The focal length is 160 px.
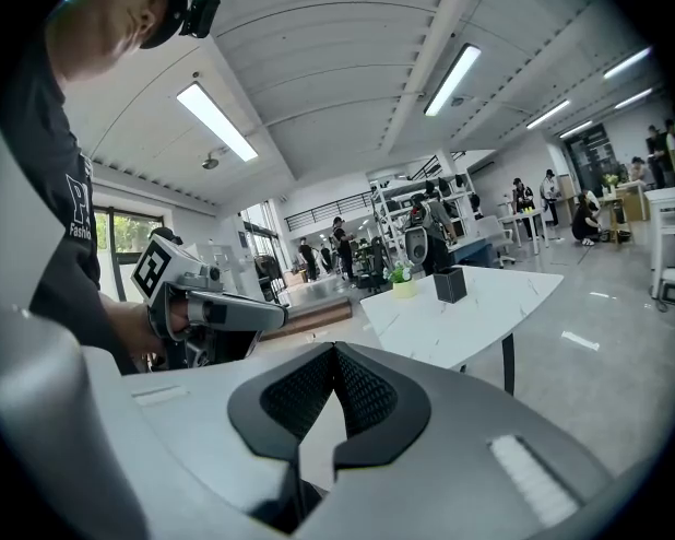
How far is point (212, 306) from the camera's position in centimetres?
14.5

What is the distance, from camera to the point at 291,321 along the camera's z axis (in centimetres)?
288.6

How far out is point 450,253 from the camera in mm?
1819

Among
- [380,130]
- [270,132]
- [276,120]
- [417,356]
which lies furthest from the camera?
[380,130]

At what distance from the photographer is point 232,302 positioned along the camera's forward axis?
0.15 meters

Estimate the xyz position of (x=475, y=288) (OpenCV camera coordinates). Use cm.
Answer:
(59.0, 8.3, 58.4)

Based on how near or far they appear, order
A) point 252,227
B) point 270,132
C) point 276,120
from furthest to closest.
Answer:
point 252,227 → point 270,132 → point 276,120

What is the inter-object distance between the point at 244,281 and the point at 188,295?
128.54 inches

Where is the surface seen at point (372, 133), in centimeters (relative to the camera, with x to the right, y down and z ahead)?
(62.5, -237.5, 233.7)

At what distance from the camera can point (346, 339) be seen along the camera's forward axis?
1.99m

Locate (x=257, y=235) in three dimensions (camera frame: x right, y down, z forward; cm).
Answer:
(-237.9, -100.7, 453.3)

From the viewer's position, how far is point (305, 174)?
291.7 centimetres

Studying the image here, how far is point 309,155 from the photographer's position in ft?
8.27

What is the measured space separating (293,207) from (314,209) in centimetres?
63.2

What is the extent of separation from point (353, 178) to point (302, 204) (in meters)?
1.77

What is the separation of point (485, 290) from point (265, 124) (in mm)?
2355

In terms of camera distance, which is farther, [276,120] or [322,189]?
[322,189]

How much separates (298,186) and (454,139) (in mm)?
3772

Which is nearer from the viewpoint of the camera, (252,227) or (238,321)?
(238,321)

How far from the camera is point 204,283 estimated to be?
17.9cm

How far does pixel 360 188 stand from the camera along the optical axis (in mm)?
4674

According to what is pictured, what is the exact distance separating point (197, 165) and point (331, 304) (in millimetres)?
3142

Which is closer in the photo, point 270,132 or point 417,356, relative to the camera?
point 417,356
